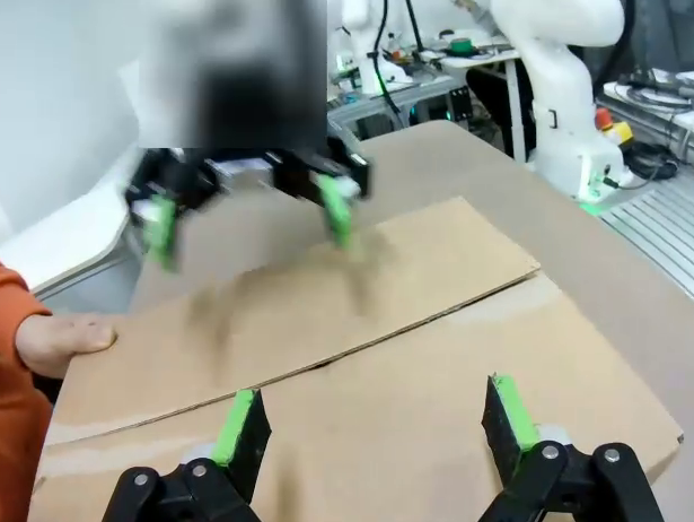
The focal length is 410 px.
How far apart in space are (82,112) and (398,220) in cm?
227.6

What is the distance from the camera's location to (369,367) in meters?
0.203

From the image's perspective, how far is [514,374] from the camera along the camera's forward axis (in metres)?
0.174

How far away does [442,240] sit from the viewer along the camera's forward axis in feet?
0.893

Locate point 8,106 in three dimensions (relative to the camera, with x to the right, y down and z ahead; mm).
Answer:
(-1472, -682, 1252)

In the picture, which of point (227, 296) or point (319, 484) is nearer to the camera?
point (319, 484)

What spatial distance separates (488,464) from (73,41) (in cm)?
270.1

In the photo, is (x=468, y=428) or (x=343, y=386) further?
(x=343, y=386)

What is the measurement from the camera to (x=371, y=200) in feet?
1.860

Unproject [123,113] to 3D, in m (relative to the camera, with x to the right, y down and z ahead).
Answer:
(-1.426, -0.950, 2.241)

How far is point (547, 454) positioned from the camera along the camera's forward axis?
8.8 cm

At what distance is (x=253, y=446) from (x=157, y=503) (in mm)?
38

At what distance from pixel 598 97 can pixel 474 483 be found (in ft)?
3.666

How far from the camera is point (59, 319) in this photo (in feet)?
0.981

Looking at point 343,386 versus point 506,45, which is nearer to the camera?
point 343,386

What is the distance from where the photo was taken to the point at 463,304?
220 mm

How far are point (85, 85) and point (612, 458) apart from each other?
2.616m

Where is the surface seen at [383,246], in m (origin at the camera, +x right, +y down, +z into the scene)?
(0.025, -0.010, 0.286)

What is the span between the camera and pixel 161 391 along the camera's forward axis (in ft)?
0.735

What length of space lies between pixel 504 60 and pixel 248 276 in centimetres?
183.3

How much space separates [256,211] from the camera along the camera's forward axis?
0.628 meters

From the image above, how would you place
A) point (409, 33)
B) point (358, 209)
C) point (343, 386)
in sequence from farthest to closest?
1. point (409, 33)
2. point (358, 209)
3. point (343, 386)

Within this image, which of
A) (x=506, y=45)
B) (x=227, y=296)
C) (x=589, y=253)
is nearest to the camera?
(x=227, y=296)
